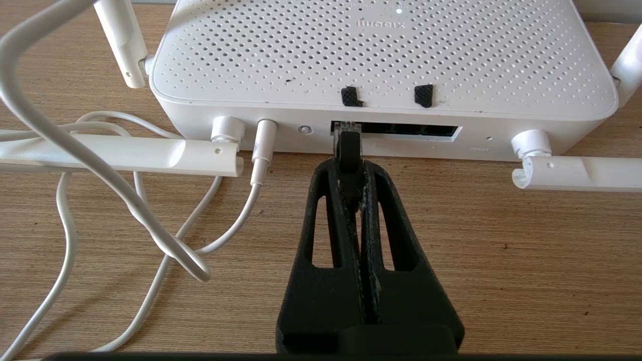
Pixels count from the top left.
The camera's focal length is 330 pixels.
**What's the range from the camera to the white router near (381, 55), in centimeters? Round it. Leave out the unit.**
15

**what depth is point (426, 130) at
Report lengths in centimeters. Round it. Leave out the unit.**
16

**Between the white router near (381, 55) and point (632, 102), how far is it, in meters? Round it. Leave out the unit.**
0.17

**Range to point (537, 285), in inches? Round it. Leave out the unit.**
6

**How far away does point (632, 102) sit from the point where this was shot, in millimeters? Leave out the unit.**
200

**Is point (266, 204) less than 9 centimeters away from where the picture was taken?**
no

